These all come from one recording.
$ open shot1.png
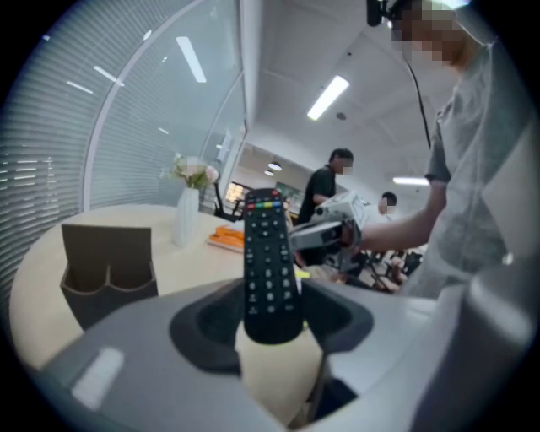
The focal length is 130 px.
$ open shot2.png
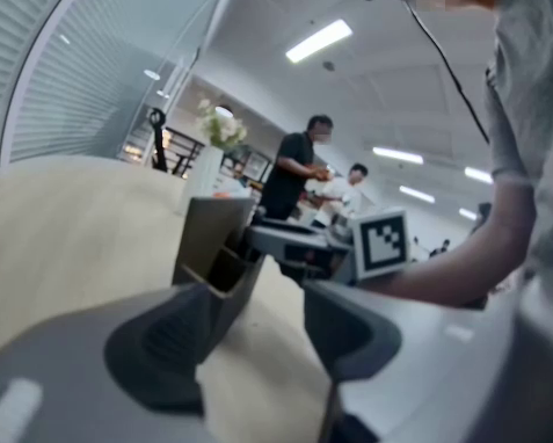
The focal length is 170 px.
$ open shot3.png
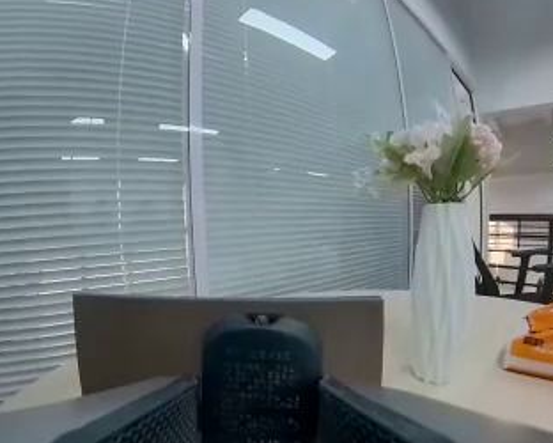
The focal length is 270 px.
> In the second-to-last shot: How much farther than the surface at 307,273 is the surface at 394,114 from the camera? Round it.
My estimate is 2.9 m.
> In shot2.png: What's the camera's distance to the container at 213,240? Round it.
Depth: 0.2 m.
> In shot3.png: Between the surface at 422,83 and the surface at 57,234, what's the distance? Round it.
Somewhere around 2.0 m.
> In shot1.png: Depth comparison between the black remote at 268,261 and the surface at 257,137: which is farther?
the surface at 257,137
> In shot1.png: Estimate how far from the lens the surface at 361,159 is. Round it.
Looks like 3.5 m.
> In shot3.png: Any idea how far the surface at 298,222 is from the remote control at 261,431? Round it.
They're about 0.7 m apart.
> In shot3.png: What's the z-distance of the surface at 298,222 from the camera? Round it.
Approximately 0.8 m.
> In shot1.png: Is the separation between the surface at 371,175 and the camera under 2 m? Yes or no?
No.
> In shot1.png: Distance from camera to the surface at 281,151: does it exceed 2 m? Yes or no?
Yes.
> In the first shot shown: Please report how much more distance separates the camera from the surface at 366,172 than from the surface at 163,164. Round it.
Around 2.9 m, I think.
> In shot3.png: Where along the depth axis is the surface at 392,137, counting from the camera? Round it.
Depth: 0.3 m.
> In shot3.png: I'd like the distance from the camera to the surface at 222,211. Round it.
0.7 m.
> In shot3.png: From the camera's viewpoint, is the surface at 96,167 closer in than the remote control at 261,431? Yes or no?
No.
